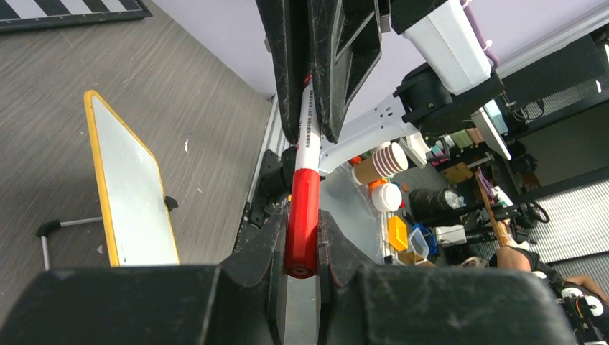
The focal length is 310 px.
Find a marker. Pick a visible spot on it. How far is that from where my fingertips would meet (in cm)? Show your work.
Where the fingertips would meet: pixel (299, 211), depth ≈ 14.9 cm
Marker: pixel (301, 238), depth ≈ 11.1 cm
Ahead = object depth - fingertip depth = 11.1 - 14.9 = -3.8 cm
Right of the fingertips ≈ 0.1 cm
Down from the fingertips ≈ 0.5 cm
Straight-line distance = √(ahead² + right² + down²) = √((-3.8)² + 0.1² + 0.5²) = 3.8 cm
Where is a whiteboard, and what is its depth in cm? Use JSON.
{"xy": [140, 240], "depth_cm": 31.1}
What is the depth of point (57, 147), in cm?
41.1
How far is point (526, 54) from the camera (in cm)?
71.9
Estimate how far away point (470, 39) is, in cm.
33.3
